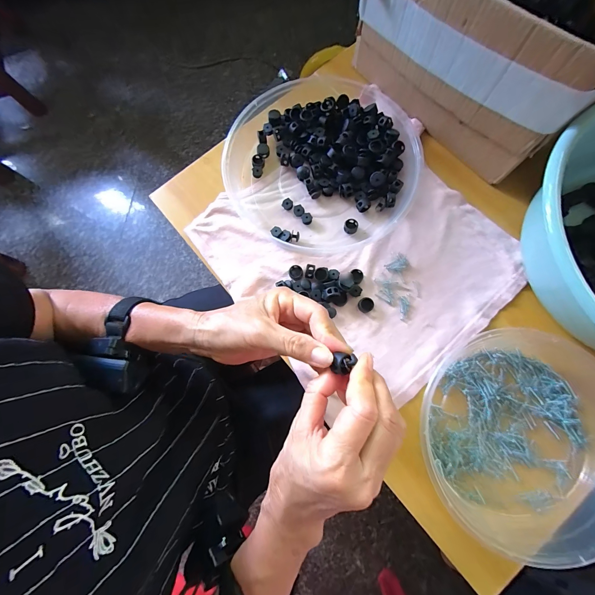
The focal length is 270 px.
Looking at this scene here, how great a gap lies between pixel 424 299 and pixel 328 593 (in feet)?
2.855

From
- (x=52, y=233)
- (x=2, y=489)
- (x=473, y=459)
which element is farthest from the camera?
(x=52, y=233)

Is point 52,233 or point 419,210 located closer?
point 419,210

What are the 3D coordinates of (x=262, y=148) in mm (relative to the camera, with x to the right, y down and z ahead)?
(-47, -195, 362)

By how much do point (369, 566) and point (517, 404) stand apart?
2.416 ft

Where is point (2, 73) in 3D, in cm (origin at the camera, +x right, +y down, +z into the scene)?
(-94.8, -72.0, 88.4)

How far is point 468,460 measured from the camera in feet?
0.934

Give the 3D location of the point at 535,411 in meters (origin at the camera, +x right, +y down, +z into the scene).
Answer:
(0.256, 0.123, 0.294)

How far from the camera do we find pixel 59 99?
1.032m

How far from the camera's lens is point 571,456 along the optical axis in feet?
0.941

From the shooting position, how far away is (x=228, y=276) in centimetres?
33.6

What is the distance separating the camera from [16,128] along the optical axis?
40.42 inches

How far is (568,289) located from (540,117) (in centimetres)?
16.9

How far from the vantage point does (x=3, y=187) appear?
3.064 ft

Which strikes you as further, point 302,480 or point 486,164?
point 486,164

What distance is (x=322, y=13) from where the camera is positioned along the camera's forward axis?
1.135 metres

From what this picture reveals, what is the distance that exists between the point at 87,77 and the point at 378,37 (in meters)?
1.239

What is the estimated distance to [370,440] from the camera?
17.3cm

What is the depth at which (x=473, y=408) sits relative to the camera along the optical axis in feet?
0.971

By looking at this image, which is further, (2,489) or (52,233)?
(52,233)

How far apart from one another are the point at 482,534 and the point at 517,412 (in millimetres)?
123

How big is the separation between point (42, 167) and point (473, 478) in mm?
1444

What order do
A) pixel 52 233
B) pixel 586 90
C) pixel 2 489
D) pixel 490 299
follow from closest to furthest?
pixel 2 489
pixel 586 90
pixel 490 299
pixel 52 233
